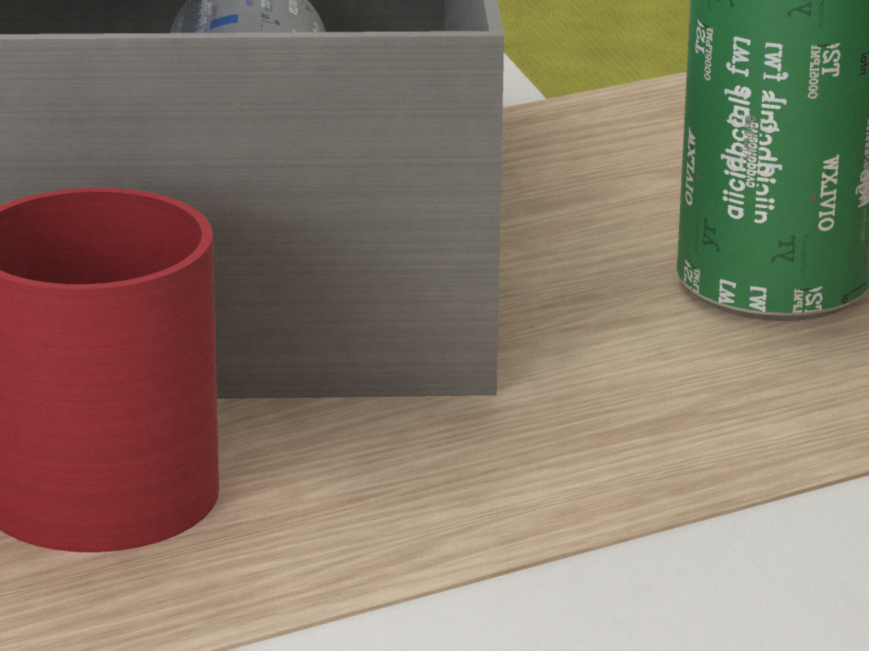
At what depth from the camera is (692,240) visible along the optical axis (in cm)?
98.3

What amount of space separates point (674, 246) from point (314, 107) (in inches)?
7.67

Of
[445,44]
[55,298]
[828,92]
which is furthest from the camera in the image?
[828,92]

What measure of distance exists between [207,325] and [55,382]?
0.048 meters

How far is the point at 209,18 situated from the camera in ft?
3.486

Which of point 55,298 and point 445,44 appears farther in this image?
point 445,44

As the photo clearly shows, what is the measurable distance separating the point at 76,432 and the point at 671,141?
366 mm

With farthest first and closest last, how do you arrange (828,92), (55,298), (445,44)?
(828,92) > (445,44) > (55,298)

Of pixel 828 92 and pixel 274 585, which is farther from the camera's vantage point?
pixel 828 92

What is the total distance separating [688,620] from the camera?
2.664 feet

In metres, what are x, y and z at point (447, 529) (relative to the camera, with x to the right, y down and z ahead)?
(0.004, 0.059, 0.853)

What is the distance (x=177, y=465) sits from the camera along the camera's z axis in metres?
0.839

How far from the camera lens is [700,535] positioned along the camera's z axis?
85.4cm

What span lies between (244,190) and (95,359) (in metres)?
0.103

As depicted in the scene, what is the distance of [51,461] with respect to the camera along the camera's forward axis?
0.828 metres

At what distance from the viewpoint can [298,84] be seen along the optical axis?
881mm

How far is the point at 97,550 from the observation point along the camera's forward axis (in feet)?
2.753

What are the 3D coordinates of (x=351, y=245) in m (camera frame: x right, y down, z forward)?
(-0.025, -0.024, 0.905)

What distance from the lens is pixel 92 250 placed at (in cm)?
87.1

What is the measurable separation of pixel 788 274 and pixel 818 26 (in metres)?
0.086

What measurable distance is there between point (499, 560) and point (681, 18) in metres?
2.801

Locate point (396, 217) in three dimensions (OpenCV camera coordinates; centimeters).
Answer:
(-1.2, -3.3, 90.1)
